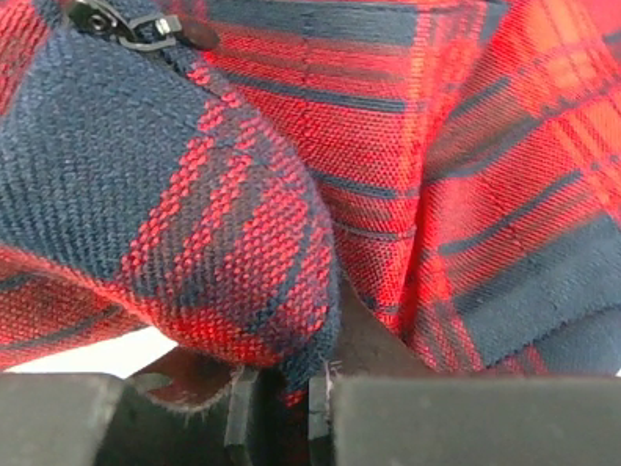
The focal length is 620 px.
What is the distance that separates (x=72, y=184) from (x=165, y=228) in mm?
13

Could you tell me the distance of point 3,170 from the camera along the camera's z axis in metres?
0.081

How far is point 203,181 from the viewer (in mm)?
87

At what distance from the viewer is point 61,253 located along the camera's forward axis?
0.274 ft

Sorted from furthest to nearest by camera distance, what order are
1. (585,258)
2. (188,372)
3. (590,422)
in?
1. (585,258)
2. (188,372)
3. (590,422)

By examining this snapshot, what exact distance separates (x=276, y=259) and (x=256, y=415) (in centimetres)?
2.8

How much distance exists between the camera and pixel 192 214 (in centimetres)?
8.6

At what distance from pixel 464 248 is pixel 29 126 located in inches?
7.73

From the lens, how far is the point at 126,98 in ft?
0.284

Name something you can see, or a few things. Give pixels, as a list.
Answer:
- small black clasp [127, 25]

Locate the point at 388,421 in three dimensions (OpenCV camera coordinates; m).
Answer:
(0.004, 0.010, 0.033)

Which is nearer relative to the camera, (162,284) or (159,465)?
(159,465)

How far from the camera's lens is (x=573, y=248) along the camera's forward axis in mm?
243

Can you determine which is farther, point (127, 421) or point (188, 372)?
point (188, 372)

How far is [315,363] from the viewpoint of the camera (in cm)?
8.5

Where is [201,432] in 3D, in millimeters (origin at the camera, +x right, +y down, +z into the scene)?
(-8, 14, 46)

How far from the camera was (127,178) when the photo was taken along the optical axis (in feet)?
0.278

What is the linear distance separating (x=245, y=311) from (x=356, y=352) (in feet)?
0.054
